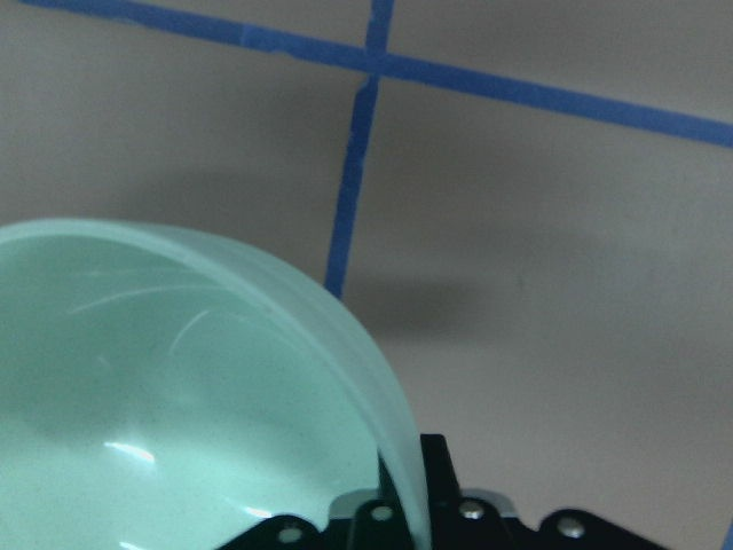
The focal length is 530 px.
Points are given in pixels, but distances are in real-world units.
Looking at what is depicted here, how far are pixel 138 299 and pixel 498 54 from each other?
0.181 metres

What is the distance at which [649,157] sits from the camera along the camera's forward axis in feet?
0.786

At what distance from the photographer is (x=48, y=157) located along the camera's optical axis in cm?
25.2

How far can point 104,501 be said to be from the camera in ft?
0.544

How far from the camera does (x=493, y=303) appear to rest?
257 mm

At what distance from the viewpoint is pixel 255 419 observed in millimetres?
171

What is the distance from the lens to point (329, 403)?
0.164m

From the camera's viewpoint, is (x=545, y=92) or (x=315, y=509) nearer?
(x=315, y=509)

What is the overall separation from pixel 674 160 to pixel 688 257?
0.046 m

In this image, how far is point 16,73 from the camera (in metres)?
0.244

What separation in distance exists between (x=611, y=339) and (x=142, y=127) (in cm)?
24.5

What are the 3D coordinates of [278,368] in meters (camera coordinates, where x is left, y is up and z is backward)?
(0.028, -0.029, -0.167)

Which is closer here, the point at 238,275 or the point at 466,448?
the point at 238,275

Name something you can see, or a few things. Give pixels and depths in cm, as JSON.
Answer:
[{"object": "bowl", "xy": [172, 434], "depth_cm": 17.2}]

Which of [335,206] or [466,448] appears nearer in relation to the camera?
[335,206]

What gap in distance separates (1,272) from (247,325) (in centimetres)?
6.7

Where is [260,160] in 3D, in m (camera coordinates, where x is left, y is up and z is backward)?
(0.051, 0.054, -0.248)

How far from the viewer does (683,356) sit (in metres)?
0.259
